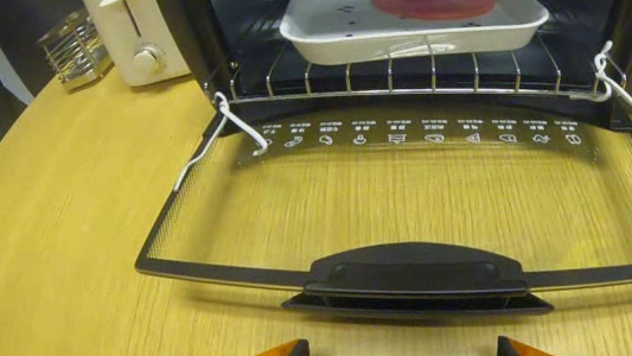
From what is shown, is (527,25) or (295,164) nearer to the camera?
(527,25)

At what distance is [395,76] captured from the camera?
18.8 centimetres

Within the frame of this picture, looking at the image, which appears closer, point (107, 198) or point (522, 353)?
point (522, 353)

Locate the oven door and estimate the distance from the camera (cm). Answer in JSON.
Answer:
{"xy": [416, 215], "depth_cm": 18.4}

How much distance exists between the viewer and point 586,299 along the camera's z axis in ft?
0.42

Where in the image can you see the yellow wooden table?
[31, 280]

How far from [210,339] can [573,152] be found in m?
0.23

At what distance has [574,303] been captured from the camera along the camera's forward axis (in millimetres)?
130

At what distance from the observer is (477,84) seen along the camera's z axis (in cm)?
18.0

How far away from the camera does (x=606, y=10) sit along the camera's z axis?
14.6cm

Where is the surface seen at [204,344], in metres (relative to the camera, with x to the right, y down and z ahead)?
(-0.059, 0.089, 0.162)

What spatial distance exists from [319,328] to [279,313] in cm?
2.1

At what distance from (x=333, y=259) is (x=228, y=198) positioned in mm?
109

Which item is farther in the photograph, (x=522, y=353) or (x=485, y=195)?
(x=485, y=195)

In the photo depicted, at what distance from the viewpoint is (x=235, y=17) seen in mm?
212

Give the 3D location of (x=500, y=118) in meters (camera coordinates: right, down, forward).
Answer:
(0.112, -0.044, 0.213)

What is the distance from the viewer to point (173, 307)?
0.18 meters

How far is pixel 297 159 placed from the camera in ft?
0.75

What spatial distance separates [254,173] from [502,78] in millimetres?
154
